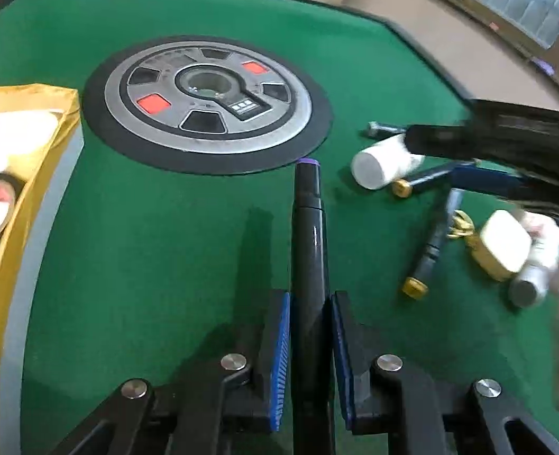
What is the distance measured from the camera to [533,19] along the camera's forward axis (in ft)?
2.681

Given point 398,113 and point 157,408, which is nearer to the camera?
point 157,408

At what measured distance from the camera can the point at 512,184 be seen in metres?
0.187

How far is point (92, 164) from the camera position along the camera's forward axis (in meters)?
0.199

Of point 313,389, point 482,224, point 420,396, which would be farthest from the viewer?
point 482,224

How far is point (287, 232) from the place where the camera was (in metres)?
0.210

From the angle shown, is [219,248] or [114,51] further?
[114,51]

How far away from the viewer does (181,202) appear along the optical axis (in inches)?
7.95

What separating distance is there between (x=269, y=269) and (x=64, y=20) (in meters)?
0.456

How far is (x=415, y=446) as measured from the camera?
4.8cm

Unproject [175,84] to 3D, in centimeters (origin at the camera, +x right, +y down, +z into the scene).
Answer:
(-10.0, -13.2, 27.2)

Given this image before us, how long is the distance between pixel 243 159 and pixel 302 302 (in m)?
0.147

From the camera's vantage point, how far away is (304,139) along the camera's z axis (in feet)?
0.886

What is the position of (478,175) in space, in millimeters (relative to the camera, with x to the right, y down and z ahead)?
(150, -38, 210)

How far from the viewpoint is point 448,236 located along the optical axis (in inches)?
9.47

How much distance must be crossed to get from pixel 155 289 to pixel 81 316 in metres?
0.045

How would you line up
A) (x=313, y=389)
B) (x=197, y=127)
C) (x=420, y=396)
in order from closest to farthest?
(x=420, y=396)
(x=313, y=389)
(x=197, y=127)

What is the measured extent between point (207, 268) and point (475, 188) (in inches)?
7.86

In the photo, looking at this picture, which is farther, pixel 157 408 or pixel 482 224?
pixel 482 224

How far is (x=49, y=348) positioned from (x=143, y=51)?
1.006 ft

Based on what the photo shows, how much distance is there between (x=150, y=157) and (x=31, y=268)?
115 millimetres

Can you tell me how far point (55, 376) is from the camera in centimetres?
12.1

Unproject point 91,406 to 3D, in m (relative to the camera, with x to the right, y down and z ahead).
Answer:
(-0.092, 0.086, 0.120)
